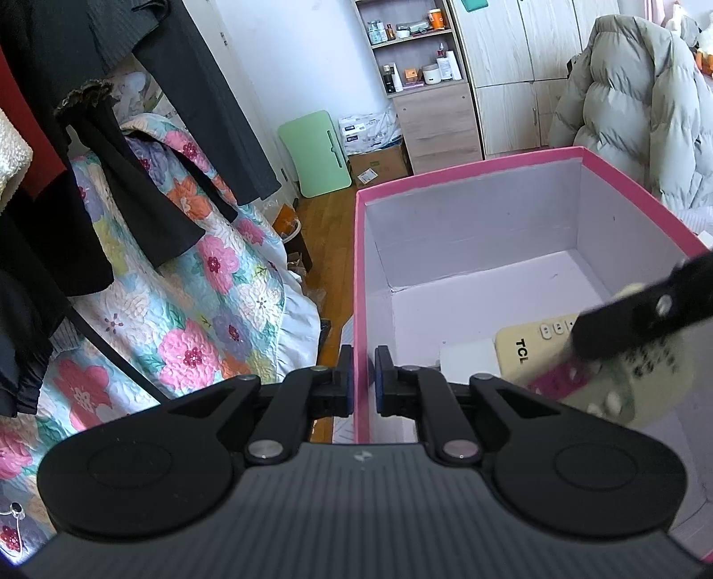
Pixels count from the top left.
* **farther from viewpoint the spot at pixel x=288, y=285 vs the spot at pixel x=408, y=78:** the spot at pixel x=408, y=78
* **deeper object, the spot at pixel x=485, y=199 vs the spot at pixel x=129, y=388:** the spot at pixel x=129, y=388
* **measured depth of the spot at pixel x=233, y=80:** 169.4 centimeters
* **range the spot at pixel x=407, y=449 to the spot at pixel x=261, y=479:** 2.9 centimeters
